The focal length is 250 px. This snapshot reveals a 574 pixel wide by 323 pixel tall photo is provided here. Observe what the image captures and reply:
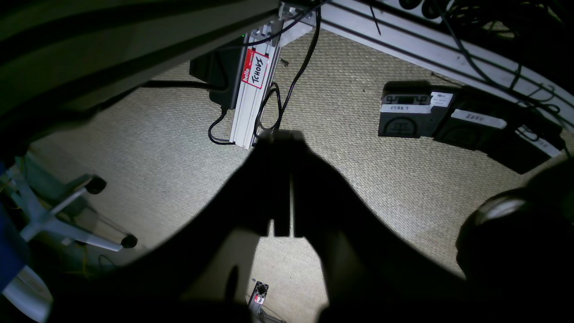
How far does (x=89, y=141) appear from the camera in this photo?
3.097 ft

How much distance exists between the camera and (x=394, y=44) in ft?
1.498

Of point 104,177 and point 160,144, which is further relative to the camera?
point 104,177

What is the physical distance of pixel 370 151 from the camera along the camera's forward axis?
0.638 m

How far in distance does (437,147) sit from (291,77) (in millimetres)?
387

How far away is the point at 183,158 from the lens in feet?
2.796

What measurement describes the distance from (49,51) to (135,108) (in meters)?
0.796

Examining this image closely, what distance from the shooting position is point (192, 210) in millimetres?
1020

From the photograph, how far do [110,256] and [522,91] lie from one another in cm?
203.6

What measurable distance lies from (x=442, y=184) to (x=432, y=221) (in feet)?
0.459

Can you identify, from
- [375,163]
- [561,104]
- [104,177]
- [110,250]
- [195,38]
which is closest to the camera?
[195,38]

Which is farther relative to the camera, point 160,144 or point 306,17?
point 160,144

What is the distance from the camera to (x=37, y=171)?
1.186m

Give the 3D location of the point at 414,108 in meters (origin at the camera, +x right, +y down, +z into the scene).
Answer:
(0.268, -0.113, 0.515)

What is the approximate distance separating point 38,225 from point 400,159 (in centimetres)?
147.4

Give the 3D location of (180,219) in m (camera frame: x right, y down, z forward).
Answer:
(-0.471, 0.254, 1.087)

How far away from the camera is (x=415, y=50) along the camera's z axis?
455mm

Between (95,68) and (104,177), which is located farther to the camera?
(104,177)

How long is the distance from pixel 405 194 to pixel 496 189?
0.206 meters

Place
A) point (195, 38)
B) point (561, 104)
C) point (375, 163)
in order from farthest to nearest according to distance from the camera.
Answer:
point (375, 163)
point (561, 104)
point (195, 38)

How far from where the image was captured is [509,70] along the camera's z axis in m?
0.429

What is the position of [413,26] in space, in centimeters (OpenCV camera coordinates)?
(22.3, -23.9, 43.1)

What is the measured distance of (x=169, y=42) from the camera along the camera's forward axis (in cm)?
16.6
